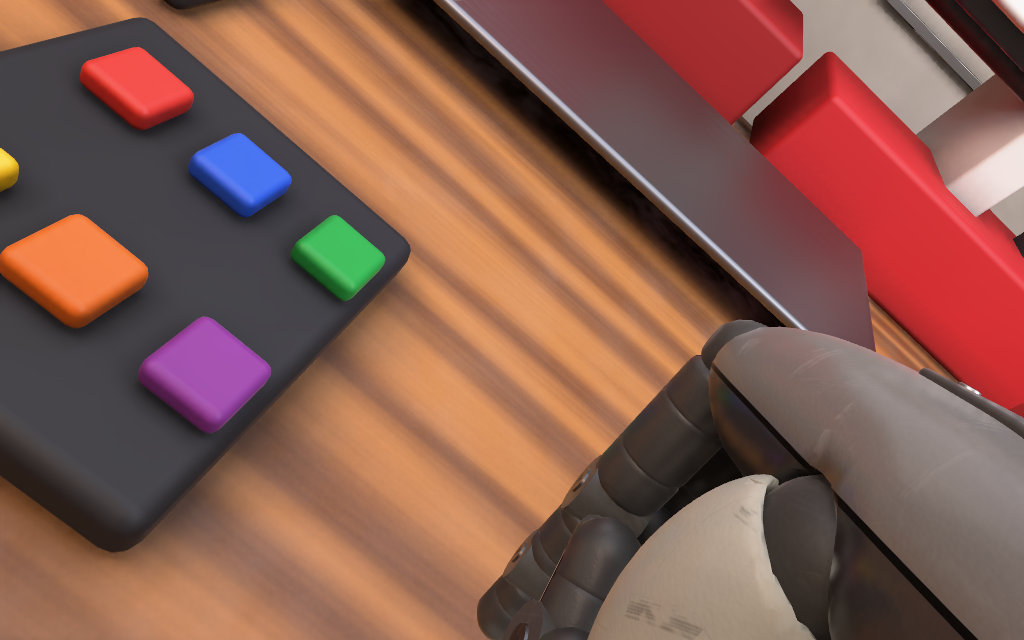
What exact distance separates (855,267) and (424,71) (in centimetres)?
44.3

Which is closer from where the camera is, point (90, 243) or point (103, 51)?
point (90, 243)

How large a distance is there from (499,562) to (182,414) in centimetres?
14.0

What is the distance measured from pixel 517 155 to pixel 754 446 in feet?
1.370

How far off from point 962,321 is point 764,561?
0.817 meters

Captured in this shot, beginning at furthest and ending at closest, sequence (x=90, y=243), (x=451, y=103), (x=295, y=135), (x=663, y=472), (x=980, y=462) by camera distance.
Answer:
(x=451, y=103) > (x=295, y=135) > (x=90, y=243) > (x=663, y=472) > (x=980, y=462)

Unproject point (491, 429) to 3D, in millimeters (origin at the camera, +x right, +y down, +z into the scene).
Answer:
(-10, 51, 323)

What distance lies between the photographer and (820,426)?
7.7 centimetres

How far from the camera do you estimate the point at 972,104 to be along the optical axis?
2.727 ft

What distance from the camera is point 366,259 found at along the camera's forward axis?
0.925 feet

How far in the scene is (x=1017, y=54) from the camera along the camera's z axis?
0.679 meters

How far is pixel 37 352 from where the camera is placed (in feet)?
0.653

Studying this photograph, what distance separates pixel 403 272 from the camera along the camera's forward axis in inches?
13.69

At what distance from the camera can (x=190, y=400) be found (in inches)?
8.14

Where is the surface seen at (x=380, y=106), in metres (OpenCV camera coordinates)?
(-0.079, -0.129, 0.418)

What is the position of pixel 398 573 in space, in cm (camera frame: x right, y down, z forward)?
(-4.2, 9.4, 25.5)

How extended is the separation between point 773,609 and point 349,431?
9.00 inches

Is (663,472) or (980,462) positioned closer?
(980,462)

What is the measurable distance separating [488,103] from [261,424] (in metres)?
0.322

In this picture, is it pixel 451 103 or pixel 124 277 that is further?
pixel 451 103

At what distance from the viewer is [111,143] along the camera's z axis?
255mm

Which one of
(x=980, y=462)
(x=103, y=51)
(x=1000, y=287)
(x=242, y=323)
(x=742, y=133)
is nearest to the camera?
(x=980, y=462)

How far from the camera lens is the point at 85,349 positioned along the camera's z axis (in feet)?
0.681
